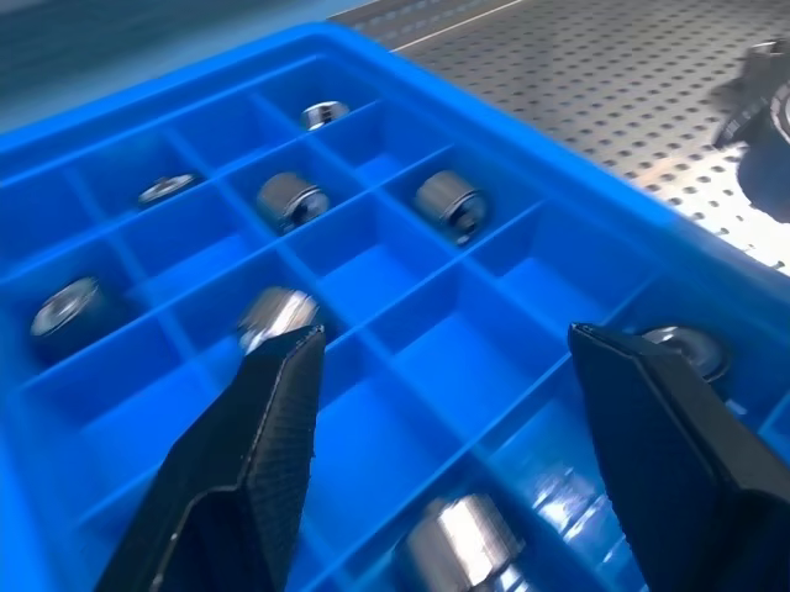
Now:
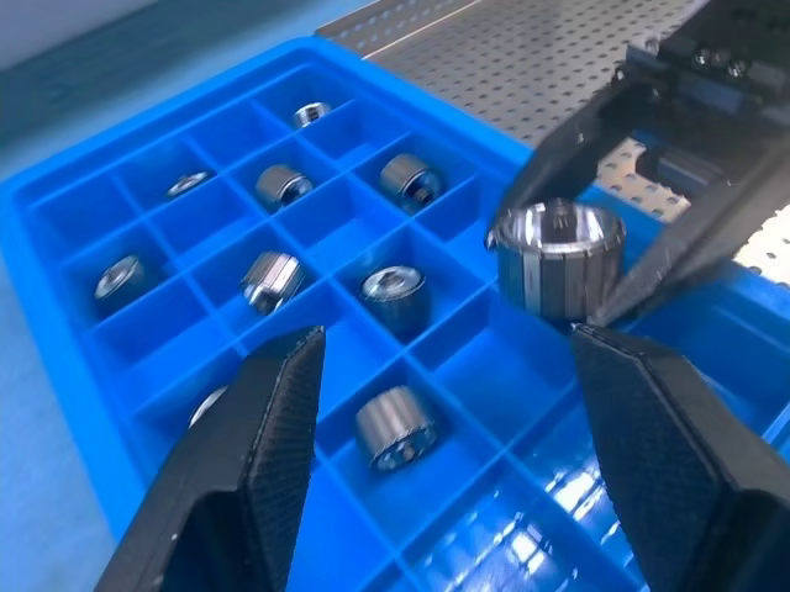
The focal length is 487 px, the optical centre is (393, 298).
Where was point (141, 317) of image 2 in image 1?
[96, 367]
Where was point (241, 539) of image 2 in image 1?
on the gripper
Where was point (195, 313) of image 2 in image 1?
[171, 360]
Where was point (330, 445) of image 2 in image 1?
[363, 570]
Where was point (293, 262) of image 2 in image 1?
[310, 303]
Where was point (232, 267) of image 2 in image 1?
[225, 302]
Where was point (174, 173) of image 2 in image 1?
[150, 174]
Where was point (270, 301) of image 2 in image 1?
hidden
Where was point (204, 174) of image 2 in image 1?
[189, 178]
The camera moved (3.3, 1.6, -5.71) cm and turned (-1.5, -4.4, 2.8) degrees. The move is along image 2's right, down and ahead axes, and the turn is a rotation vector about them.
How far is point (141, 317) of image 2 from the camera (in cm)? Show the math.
In image 1: (96, 367)
Lens distortion: small
With the camera's turn undone = (96, 367) rotated by (1.5, 4.4, -2.8) degrees = (149, 364)
Shift in y = 364 - 317 = 47 px
Pixels from centre = 364 - 298 = 66 px
Depth = (focal length * move down - pixels from centre * move ahead) / shift = (487 * 1.6 - 66 * (-5.71)) / 47 = (779.2 - (-376.86)) / 47 = 1156.06 / 47 = 24.6 cm
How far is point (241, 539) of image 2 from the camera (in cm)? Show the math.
In image 1: it moves with the camera, so can't triangulate
Depth ~ 6.1 cm
